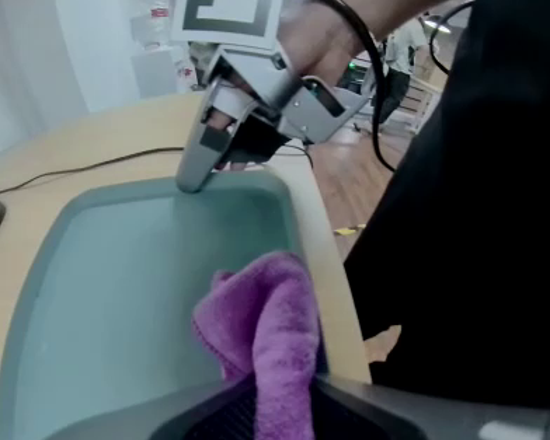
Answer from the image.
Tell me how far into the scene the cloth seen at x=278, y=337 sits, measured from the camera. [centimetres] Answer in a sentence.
The cloth seen at x=278, y=337 appears at a camera distance of 9.5 centimetres.
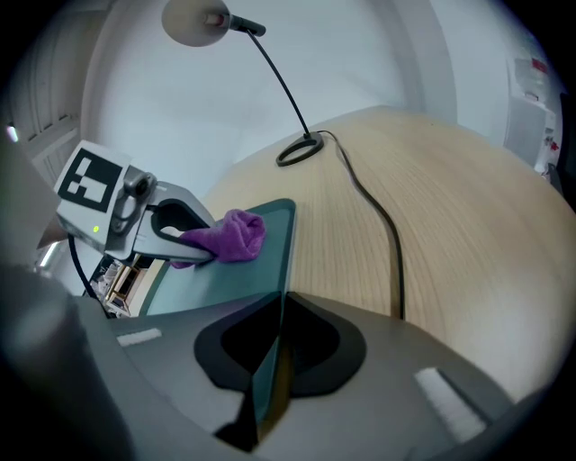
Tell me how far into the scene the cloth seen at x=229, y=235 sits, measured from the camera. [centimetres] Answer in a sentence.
The cloth seen at x=229, y=235 appears at a camera distance of 14.9 centimetres.
